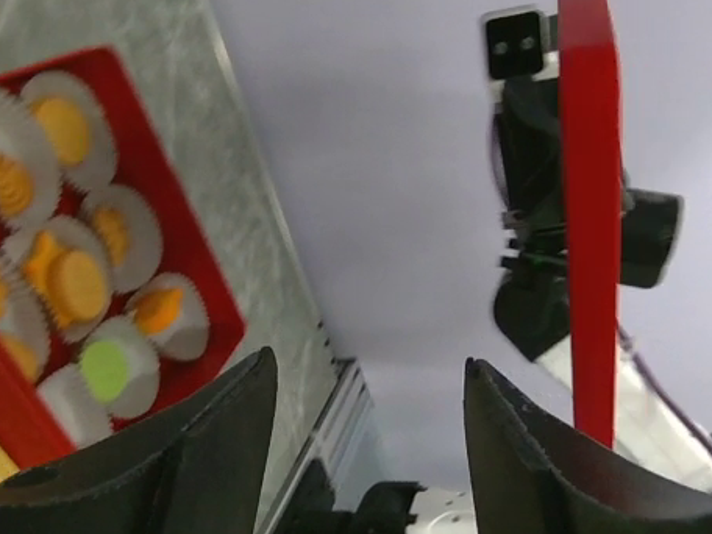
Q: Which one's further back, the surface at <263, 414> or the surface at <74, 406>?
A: surface at <74, 406>
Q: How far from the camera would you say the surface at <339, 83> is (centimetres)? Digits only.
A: 73.2
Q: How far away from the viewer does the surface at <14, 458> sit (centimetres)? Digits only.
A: 36.5
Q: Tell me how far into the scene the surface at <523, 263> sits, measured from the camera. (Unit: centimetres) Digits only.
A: 45.8
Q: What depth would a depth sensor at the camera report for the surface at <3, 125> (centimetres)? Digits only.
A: 40.2
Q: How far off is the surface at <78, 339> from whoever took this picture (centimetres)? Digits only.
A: 42.4
